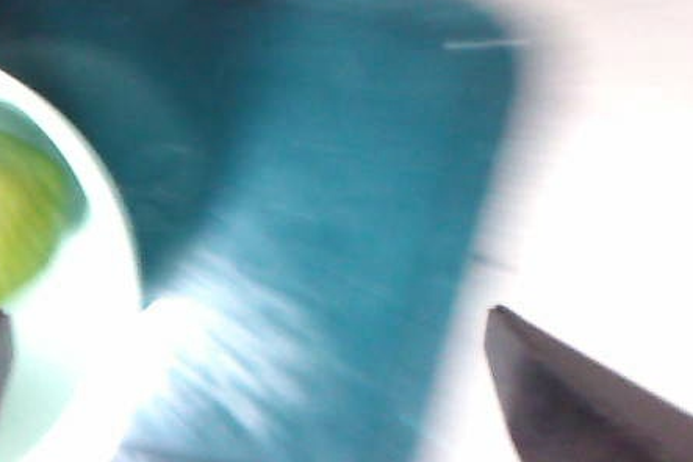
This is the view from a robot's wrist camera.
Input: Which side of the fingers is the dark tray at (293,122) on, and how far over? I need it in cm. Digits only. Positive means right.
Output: 1.1
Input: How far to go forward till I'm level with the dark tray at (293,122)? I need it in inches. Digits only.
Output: 3.2
